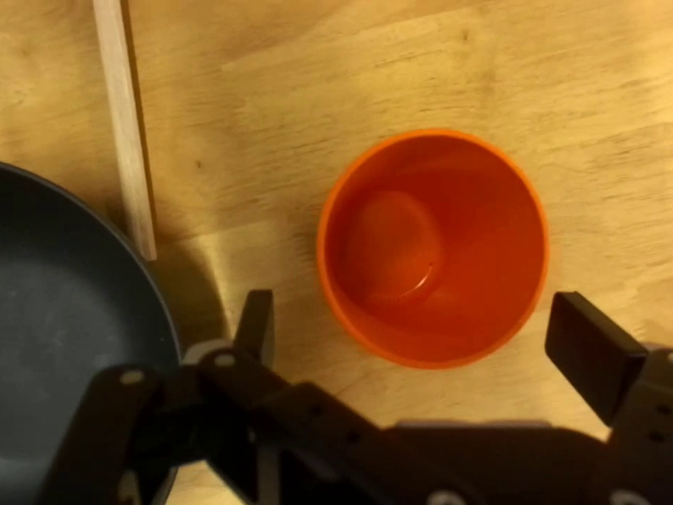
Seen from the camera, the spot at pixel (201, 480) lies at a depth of 24.8 cm.
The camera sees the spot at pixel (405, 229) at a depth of 24.9 cm.
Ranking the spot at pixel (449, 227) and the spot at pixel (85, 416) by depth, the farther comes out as the spot at pixel (449, 227).
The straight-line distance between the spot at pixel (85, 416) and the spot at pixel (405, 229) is 17.9 cm.
